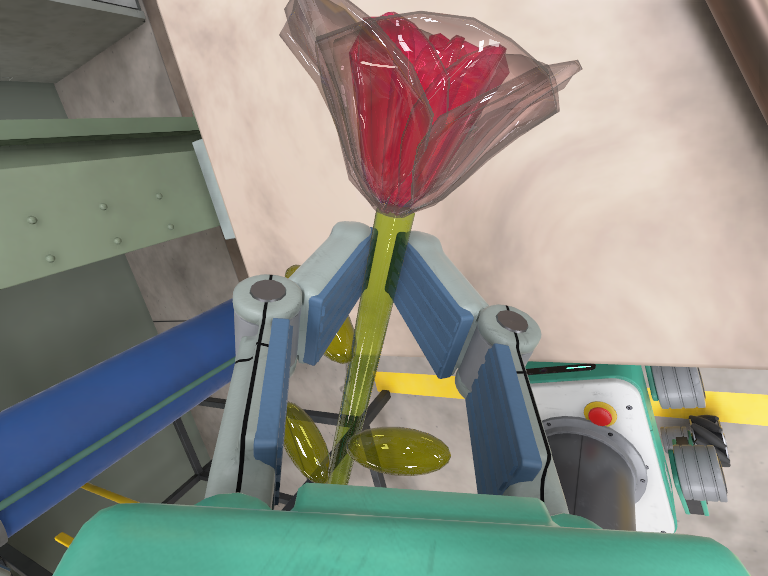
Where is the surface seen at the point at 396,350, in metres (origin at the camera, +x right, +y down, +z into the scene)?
(0.009, 0.044, 0.288)

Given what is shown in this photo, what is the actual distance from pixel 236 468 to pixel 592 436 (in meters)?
0.722

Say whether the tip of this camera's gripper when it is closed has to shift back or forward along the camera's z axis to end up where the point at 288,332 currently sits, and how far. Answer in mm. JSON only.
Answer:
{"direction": "back", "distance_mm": 44}

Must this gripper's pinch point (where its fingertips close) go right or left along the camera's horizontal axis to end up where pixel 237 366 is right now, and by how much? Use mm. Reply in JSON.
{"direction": "left", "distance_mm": 28}

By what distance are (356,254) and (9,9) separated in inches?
60.95

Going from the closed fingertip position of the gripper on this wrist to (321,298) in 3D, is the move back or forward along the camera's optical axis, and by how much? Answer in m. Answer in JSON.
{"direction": "back", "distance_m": 0.033}

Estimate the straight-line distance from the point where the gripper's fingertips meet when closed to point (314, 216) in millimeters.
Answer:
166

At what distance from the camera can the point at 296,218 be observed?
0.288m

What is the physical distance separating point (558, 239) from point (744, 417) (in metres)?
1.061

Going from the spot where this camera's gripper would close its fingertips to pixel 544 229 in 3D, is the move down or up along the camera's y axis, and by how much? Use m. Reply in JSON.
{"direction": "up", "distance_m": 0.026}

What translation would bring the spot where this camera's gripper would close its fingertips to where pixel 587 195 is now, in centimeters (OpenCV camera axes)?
(9.9, -4.0, 7.2)

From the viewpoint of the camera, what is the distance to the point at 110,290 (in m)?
1.796

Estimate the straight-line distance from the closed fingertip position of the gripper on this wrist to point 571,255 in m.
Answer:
0.130

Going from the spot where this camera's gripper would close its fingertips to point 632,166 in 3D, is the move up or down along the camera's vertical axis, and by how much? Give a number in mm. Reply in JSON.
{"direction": "up", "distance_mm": 51}

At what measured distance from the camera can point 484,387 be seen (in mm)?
91

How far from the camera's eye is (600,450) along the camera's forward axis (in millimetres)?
635

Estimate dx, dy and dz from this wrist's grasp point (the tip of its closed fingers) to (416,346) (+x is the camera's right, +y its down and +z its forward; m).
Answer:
(0.023, 0.044, 0.152)

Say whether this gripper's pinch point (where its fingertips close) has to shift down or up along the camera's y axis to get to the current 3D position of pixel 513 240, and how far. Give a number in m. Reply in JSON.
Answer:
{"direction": "up", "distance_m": 0.021}

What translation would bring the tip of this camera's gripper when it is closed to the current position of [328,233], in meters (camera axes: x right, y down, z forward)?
(-0.037, -0.033, 0.153)

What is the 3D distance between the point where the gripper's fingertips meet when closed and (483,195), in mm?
119
